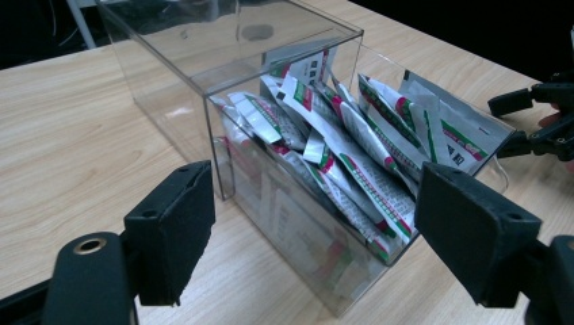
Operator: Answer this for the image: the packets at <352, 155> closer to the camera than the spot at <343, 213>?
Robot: no
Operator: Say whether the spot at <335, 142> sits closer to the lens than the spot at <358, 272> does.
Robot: no
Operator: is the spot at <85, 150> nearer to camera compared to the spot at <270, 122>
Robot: no
